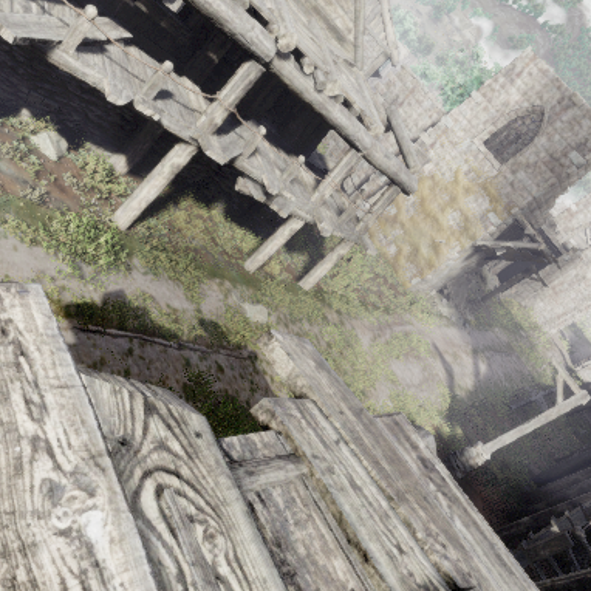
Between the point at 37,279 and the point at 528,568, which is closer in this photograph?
the point at 37,279

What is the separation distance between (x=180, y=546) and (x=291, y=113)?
1514cm

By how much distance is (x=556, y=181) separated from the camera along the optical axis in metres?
21.0

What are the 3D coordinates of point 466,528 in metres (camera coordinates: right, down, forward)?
(1.03, 1.38, 3.07)

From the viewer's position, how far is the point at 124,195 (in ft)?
39.3

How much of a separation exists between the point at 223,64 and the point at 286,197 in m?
3.55

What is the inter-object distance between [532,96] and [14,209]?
21.8 m

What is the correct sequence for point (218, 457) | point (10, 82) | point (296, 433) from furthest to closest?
point (10, 82) → point (296, 433) → point (218, 457)

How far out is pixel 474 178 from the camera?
22809 mm

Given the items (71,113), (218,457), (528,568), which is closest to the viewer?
(218,457)

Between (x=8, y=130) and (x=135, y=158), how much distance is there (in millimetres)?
2742

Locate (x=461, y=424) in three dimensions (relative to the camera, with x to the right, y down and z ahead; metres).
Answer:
(6.33, 4.78, 18.99)

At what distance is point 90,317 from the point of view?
8.70 m

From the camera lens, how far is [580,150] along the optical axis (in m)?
20.5

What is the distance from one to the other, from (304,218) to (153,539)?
480 inches

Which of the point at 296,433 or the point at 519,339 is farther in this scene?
the point at 519,339

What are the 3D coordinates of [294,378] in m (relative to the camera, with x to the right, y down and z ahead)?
(0.00, 0.50, 3.16)

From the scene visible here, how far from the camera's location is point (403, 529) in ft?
8.36

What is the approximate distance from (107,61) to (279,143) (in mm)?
6144

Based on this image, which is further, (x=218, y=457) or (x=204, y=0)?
(x=204, y=0)

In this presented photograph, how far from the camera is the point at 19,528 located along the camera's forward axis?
1355mm

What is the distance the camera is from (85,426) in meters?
1.68

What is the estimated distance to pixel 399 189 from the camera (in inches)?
579
